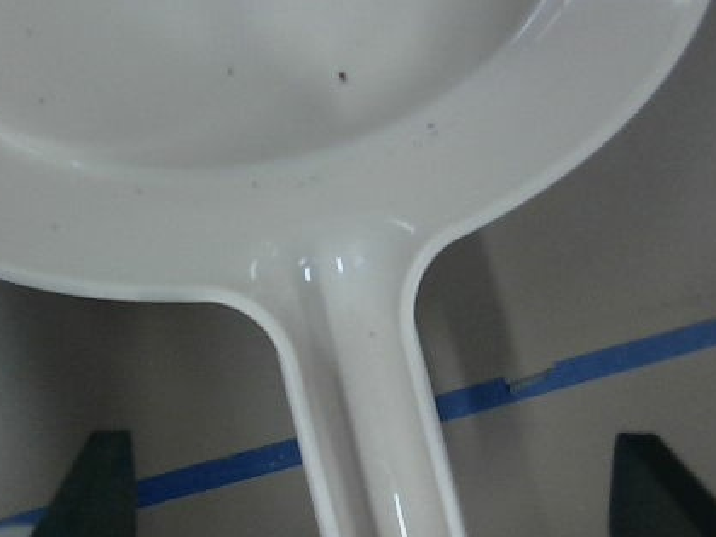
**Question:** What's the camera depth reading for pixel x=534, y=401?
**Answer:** 0.246 metres

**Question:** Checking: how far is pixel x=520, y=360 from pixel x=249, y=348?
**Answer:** 0.081 metres

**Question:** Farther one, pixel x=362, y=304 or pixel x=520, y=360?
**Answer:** pixel x=520, y=360

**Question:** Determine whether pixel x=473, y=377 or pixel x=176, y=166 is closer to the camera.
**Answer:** pixel x=176, y=166

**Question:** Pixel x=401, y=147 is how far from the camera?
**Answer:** 0.215 metres

